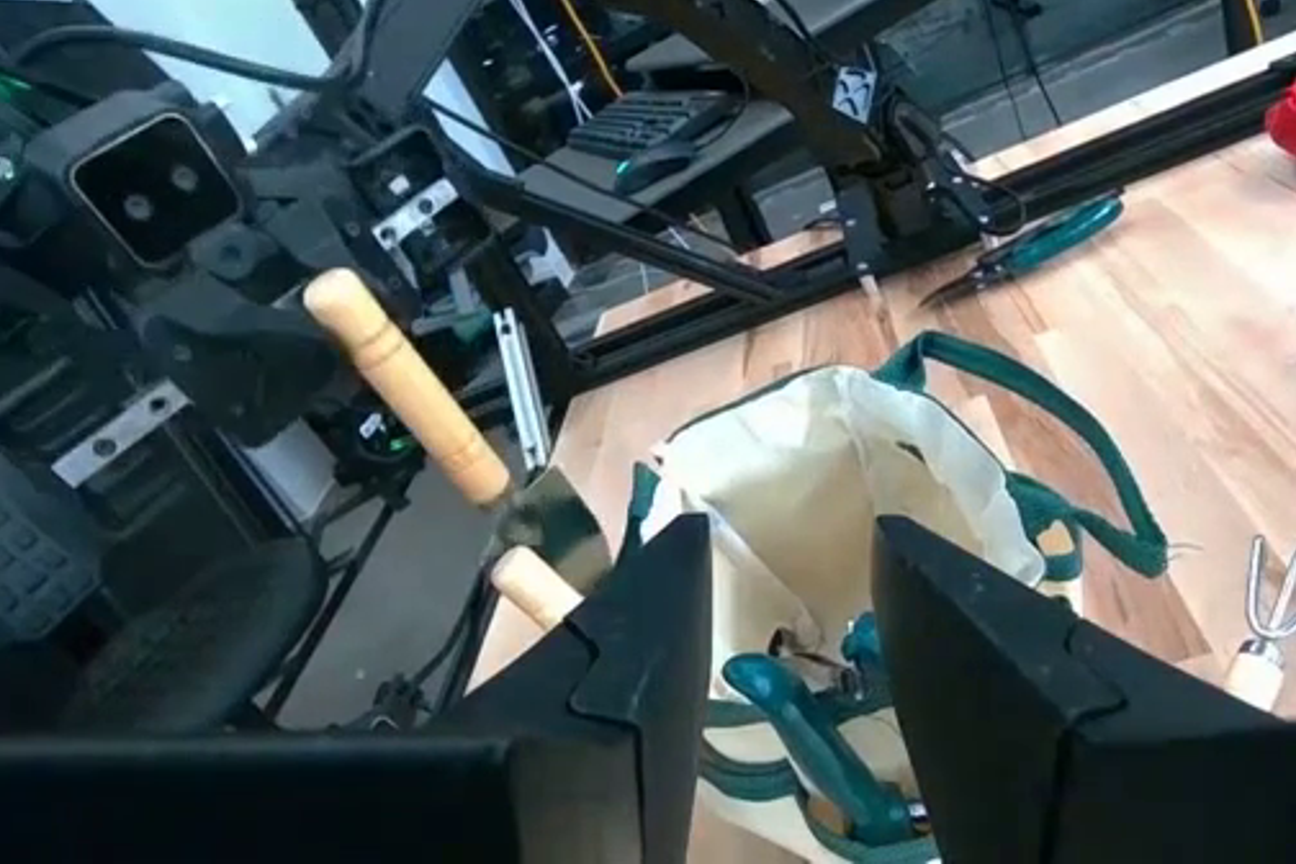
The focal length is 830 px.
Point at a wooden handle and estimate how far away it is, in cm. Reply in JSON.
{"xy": [340, 302], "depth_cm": 24.7}
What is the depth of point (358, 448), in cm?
88.8
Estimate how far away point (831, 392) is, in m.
0.369
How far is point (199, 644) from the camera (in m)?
1.391
